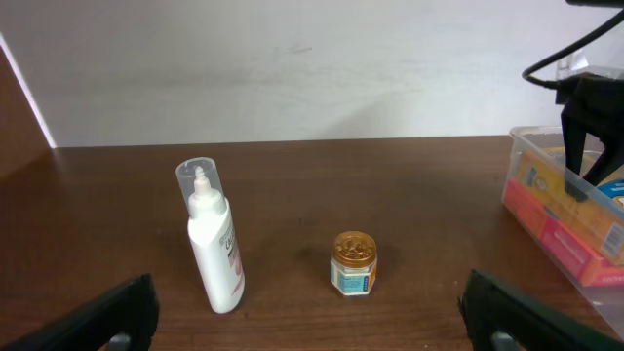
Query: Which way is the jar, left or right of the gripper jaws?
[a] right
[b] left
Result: [a]
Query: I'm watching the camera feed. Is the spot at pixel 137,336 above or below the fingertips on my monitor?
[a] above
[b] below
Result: [b]
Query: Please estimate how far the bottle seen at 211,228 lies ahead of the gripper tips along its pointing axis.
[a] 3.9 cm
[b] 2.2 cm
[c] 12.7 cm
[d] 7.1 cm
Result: [c]
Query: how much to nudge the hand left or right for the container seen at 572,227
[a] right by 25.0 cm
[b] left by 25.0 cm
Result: [a]
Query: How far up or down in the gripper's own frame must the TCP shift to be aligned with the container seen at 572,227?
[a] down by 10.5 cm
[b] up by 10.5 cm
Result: [a]
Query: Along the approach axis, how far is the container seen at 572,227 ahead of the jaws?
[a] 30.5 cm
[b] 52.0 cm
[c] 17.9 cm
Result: [c]
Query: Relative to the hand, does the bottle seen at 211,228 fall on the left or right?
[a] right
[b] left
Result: [b]
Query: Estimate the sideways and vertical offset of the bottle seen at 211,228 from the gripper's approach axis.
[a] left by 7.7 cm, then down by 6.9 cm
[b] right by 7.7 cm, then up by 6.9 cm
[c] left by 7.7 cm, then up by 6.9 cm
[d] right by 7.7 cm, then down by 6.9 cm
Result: [a]
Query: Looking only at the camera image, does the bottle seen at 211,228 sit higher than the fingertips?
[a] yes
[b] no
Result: [a]
